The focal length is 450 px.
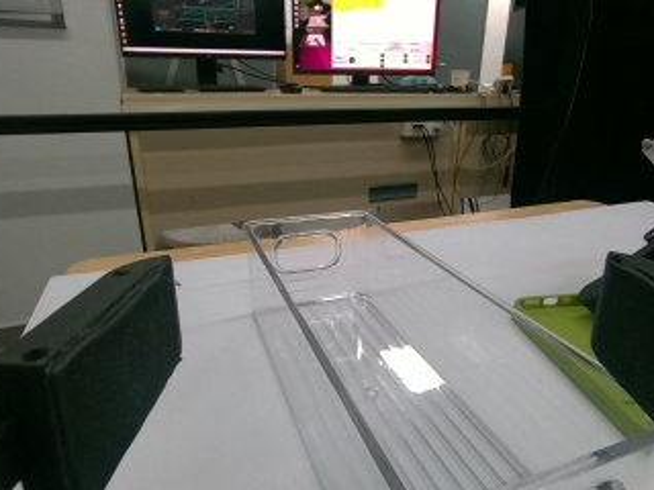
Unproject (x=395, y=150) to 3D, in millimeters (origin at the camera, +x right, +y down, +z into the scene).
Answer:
(253, -351, 1632)

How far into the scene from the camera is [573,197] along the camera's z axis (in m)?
1.516

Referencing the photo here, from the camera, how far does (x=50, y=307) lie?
0.356m

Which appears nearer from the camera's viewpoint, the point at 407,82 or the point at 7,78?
the point at 7,78

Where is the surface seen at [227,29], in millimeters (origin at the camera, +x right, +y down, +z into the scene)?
(-367, -800, 1646)

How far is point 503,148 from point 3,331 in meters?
1.867

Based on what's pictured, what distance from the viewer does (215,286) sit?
0.401 meters

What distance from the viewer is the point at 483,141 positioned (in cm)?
173.2

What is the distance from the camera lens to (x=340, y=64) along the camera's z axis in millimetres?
1820

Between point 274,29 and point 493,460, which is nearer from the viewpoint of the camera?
point 493,460

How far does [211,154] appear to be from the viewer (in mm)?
1423

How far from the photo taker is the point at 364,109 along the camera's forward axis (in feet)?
4.016

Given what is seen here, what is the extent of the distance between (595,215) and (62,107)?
1297 millimetres

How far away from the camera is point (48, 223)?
1291mm

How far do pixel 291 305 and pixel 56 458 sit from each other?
0.154 metres

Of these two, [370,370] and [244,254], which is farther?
[244,254]

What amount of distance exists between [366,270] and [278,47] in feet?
5.215
